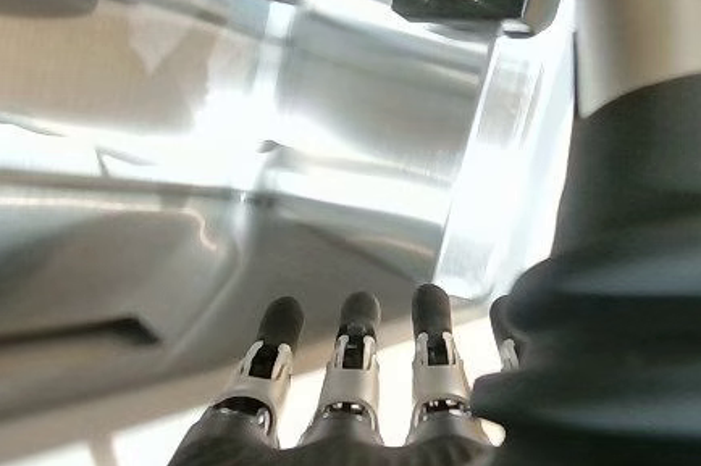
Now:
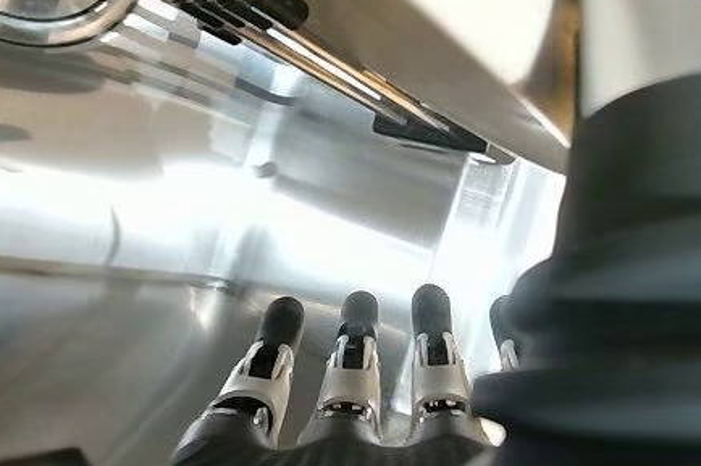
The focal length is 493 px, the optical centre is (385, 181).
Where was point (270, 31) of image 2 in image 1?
out of view
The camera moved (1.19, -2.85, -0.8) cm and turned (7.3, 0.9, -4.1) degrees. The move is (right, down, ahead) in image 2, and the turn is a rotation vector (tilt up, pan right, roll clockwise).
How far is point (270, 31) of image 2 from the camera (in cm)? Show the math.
In image 1: out of view, so can't triangulate
Depth by eye ~ 17.6 cm
